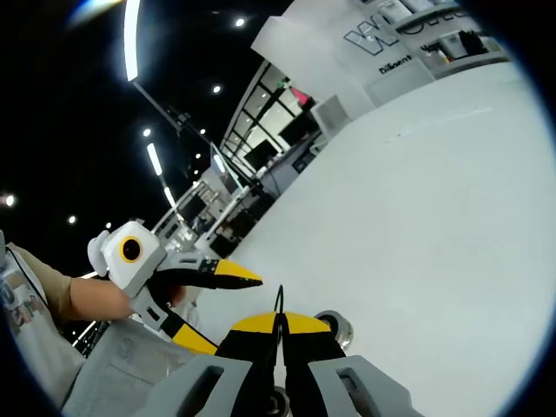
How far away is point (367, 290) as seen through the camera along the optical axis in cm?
15.3

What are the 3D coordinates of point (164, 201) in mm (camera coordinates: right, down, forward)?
(-3140, -550, 4278)

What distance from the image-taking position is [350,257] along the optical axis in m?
0.206

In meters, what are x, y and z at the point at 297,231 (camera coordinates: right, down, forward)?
(0.035, 0.021, 0.371)

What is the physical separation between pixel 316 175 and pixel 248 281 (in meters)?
0.493

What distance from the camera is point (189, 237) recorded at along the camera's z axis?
14.534 feet

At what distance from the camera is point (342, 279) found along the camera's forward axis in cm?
19.0

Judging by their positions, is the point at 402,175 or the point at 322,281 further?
the point at 402,175

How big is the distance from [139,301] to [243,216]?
3334mm

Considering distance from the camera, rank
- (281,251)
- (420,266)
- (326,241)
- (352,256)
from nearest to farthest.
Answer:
1. (420,266)
2. (352,256)
3. (326,241)
4. (281,251)

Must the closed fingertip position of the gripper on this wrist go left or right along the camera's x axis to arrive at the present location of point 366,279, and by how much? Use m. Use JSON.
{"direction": "right", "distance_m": 0.083}

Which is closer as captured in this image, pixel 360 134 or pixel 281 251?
pixel 281 251

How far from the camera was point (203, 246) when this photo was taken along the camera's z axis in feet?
11.407

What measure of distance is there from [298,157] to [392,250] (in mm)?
2115

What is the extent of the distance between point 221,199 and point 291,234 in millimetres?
4425

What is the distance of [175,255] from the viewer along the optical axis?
18.9cm

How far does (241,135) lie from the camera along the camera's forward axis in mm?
4326

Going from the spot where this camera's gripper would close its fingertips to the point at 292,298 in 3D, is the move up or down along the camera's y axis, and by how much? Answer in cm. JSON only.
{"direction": "down", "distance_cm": 3.9}

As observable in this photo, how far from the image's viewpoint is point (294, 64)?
5.681 ft

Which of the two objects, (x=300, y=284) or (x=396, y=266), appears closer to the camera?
(x=396, y=266)

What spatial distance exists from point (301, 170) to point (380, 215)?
204.4 cm

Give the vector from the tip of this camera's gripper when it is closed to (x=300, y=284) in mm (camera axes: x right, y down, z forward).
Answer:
(23, 24, 112)

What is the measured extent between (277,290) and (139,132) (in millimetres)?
3131

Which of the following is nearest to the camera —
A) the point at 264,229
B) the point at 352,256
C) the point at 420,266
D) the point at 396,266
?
the point at 420,266

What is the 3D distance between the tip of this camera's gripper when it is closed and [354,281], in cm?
8.9

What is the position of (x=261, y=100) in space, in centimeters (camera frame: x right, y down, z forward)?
(-38.0, -253.8, 324.1)

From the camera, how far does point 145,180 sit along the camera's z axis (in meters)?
3.065
